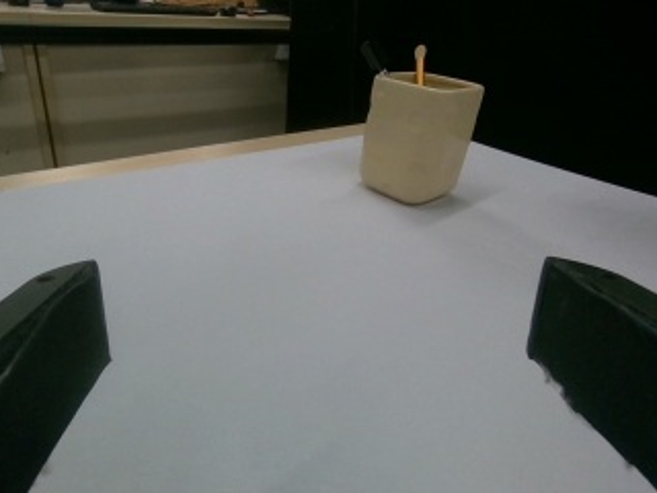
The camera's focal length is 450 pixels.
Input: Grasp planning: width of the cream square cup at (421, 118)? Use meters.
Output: 0.097 meters
